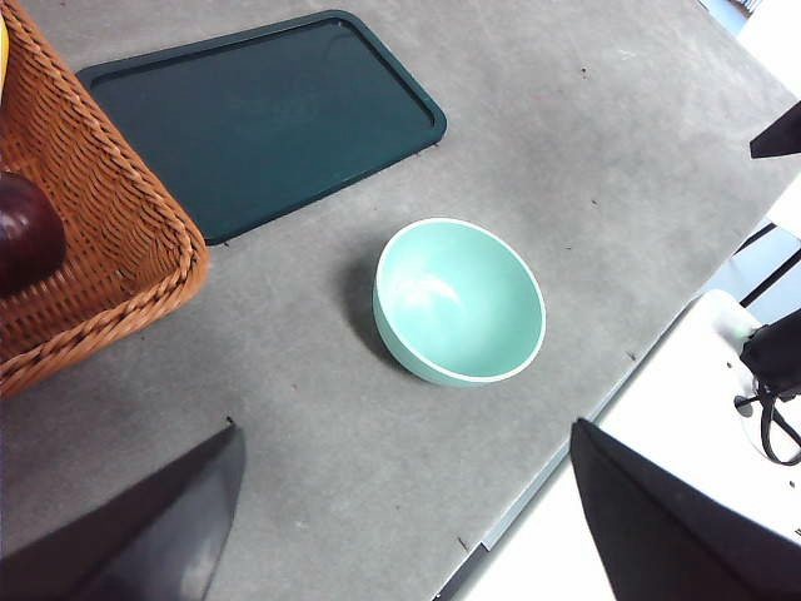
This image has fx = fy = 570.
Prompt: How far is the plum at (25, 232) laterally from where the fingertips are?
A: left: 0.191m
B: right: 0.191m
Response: A

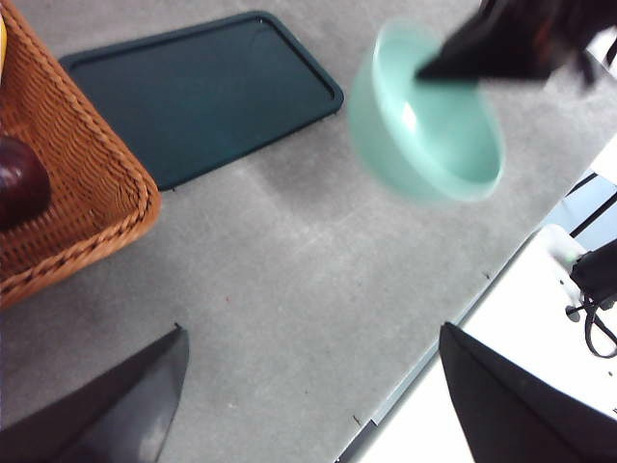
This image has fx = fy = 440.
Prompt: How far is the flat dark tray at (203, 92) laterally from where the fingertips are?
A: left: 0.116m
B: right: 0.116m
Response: A

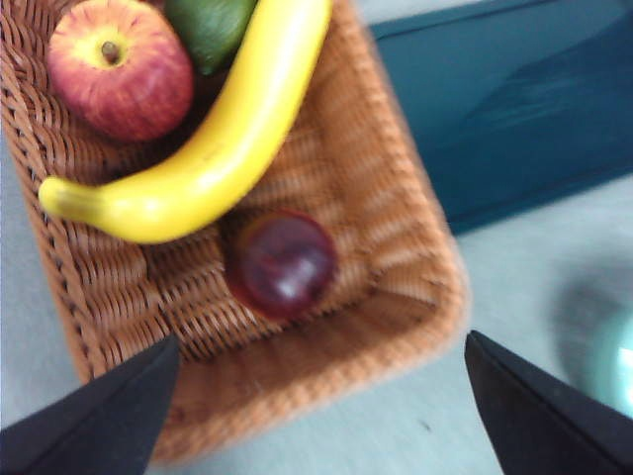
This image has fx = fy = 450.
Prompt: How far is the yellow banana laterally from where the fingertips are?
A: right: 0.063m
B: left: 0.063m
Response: B

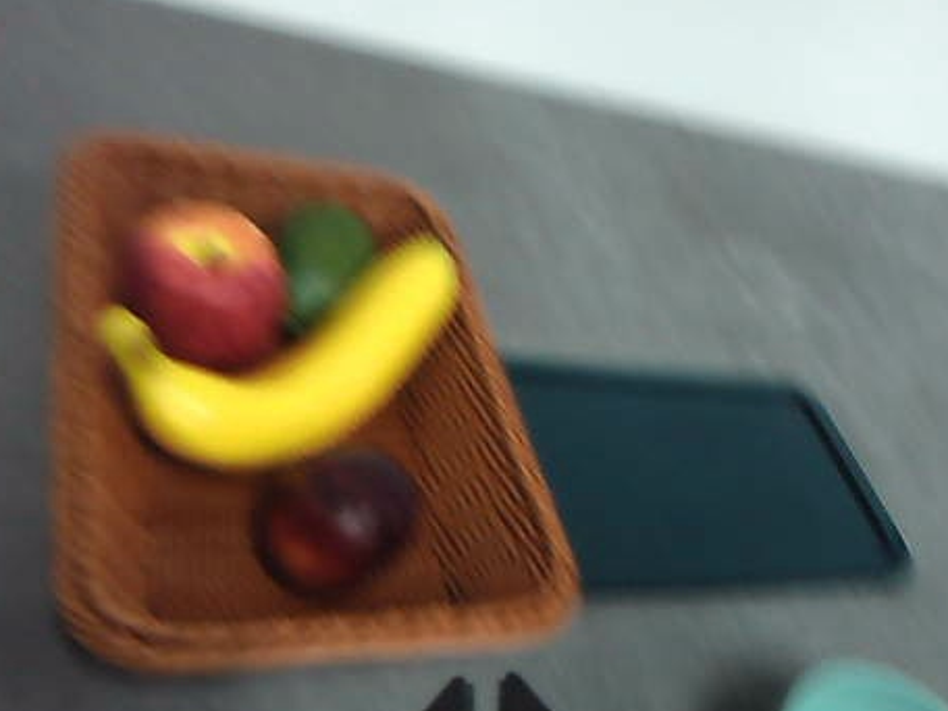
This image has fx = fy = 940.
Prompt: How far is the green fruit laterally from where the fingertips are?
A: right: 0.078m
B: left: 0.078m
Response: B

